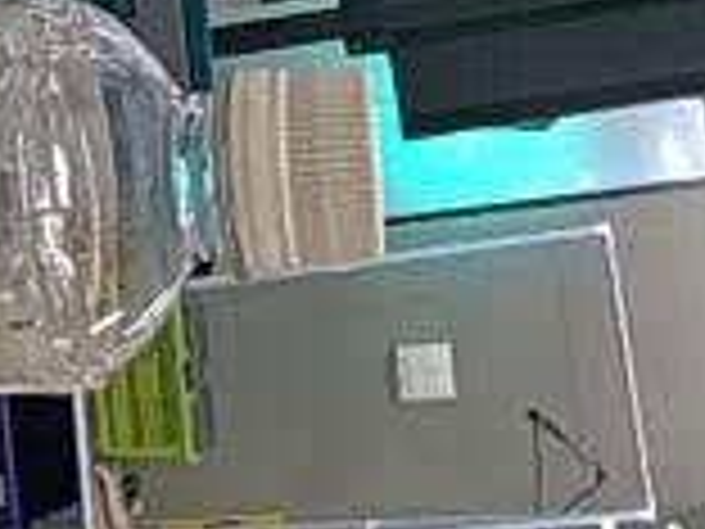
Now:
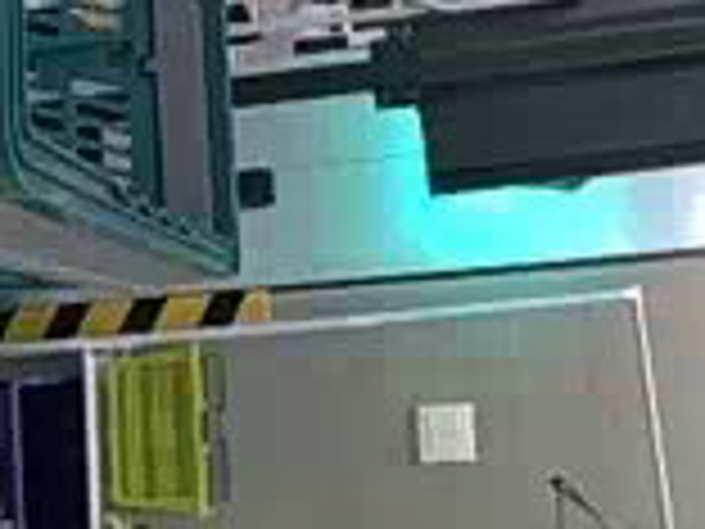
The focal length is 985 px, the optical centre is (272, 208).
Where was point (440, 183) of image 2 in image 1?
[411, 127]
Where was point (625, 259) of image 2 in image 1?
[591, 197]
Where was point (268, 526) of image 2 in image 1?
[254, 470]
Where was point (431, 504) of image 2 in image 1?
[412, 441]
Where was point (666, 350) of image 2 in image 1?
[637, 283]
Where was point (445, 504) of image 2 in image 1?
[425, 440]
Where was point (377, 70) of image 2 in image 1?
[346, 17]
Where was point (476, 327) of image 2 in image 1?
[452, 268]
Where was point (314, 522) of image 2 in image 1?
[299, 464]
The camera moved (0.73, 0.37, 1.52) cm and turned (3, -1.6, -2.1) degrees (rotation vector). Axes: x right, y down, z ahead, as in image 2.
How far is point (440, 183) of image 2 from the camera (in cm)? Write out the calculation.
Match in image 1: (411, 127)
Lens distortion: small
Without the rotation = (411, 127) rotated by (-3, 1.6, 2.1) degrees = (441, 184)
Parallax in x = 441 - 440 = 1 px, too small to triangulate
Estimated depth ~ 161.3 cm
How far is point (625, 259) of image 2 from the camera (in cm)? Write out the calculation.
Match in image 1: (591, 197)
Lens distortion: small
Without the rotation = (591, 197) rotated by (-3, 1.6, 2.1) degrees = (621, 261)
Parallax in x = 621 - 625 = -4 px, too small to triangulate
Estimated depth ~ 219.8 cm
